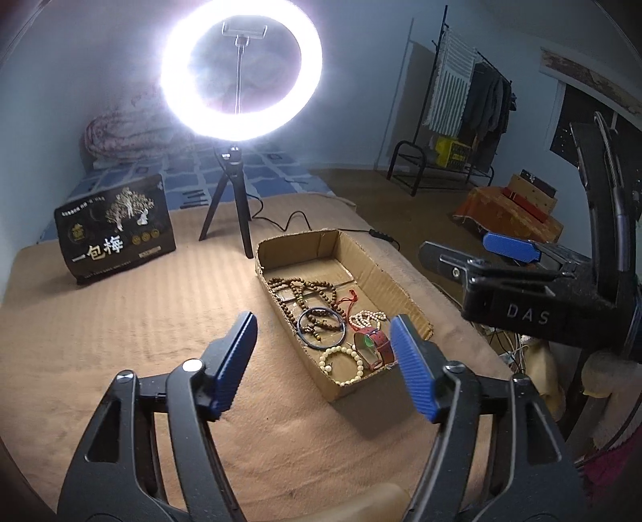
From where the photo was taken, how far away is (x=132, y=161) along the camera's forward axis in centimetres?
81.6

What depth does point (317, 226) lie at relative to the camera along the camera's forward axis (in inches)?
23.06

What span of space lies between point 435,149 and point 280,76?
206.5 centimetres

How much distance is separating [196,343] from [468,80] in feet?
8.101

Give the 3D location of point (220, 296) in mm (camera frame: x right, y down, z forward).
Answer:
(-161, 71, 371)

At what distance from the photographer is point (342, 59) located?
1.427 m

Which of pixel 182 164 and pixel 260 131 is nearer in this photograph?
pixel 260 131

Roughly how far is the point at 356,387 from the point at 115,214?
1.536 feet

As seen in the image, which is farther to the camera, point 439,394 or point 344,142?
point 344,142

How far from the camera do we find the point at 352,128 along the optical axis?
1.880 m

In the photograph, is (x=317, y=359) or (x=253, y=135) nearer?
(x=317, y=359)

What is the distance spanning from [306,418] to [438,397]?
0.785ft

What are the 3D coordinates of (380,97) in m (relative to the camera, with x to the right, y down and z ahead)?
(0.510, -1.316, 1.764)

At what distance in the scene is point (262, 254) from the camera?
40.3 centimetres

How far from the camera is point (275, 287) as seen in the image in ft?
1.265

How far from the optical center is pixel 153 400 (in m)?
0.059

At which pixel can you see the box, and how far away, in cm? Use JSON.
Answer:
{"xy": [377, 269], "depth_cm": 39.9}

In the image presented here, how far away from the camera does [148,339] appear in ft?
0.901
